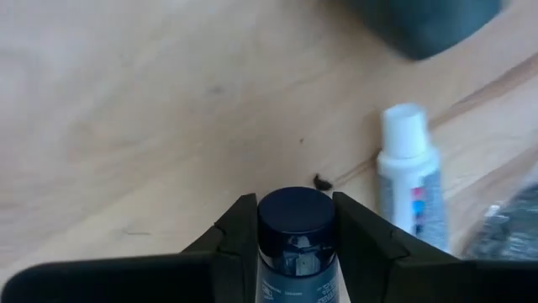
- For a person standing opposite the camera and facing it, which side of the small dark blue bottle at (x=298, y=266) is the rounded cap at (x=406, y=137) on from their point of view, left or right?
(A) right (B) left
- (B)
- To list the rounded cap at (x=406, y=137) after the small dark blue bottle at (x=298, y=266) when naming things across the image from one edge to the other, which edge, left or right, do you begin at?
(A) left (B) right
- (A)
- Which of the small dark blue bottle at (x=298, y=266) or the rounded cap at (x=406, y=137) sits with a smaller gap to the image's upper border?
(A) the small dark blue bottle (B) the rounded cap
- (B)
